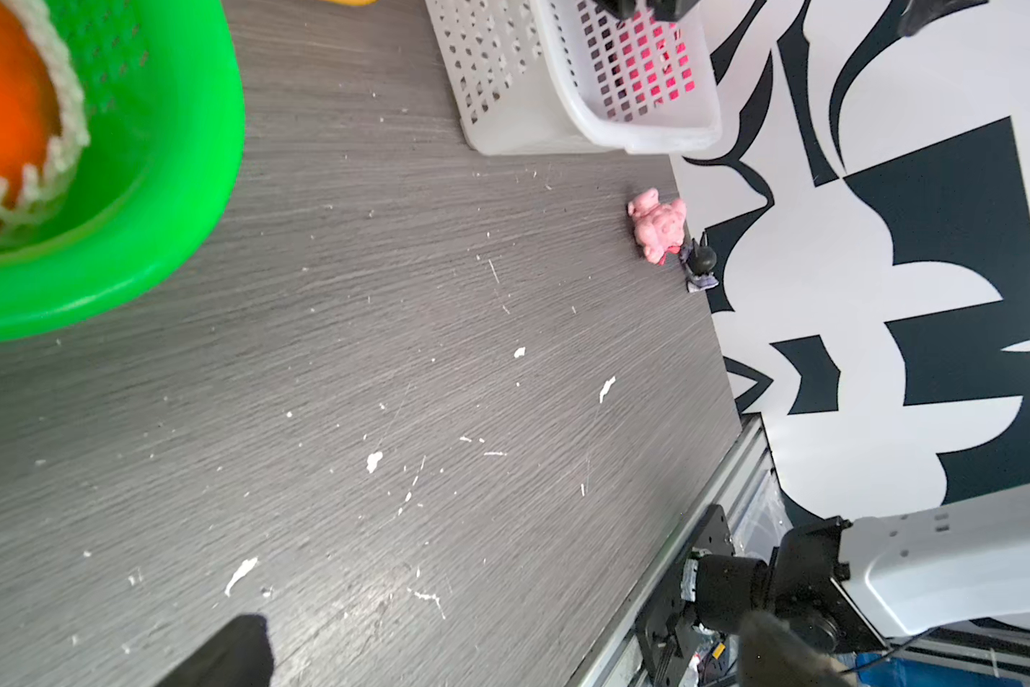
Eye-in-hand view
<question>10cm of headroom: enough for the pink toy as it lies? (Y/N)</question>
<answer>Y</answer>
